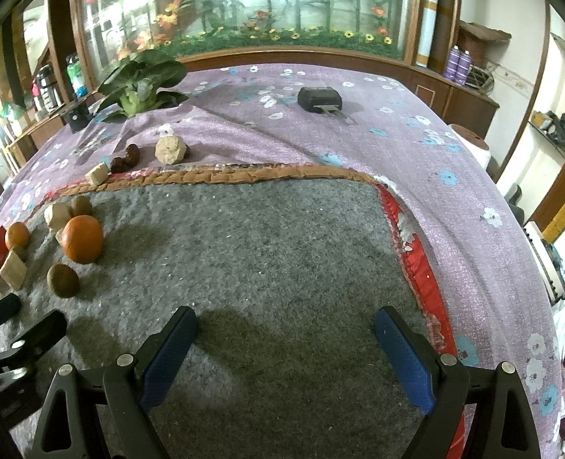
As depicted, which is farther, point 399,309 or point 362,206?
point 362,206

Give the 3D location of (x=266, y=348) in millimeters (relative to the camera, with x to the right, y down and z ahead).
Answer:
(-8, 55, 102)

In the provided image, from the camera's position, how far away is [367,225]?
0.143 metres

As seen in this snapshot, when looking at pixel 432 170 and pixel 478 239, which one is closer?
pixel 478 239

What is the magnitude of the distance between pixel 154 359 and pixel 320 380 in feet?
0.232

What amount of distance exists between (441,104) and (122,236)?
1.433 m

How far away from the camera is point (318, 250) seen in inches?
5.32

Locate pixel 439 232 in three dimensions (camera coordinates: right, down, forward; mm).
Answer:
(109, 1, 140)

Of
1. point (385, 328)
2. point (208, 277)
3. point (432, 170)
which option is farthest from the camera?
point (432, 170)

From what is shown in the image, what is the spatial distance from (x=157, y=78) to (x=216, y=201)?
0.796 feet

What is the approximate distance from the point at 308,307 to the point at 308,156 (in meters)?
0.139

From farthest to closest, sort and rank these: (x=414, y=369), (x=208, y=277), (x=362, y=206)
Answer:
1. (x=362, y=206)
2. (x=208, y=277)
3. (x=414, y=369)

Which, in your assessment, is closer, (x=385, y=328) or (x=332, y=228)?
(x=385, y=328)

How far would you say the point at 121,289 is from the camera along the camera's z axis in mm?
119

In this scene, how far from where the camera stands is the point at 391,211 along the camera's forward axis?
5.71 inches

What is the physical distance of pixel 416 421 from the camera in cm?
7.1

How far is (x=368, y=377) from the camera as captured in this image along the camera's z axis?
0.090m

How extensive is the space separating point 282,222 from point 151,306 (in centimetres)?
9.3

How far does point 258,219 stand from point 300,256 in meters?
0.038

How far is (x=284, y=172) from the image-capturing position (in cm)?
17.1

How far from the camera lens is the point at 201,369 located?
94mm

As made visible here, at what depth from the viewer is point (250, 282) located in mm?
124

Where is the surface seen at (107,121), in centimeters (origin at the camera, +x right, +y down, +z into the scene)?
(-31.9, -20.6, 31.9)
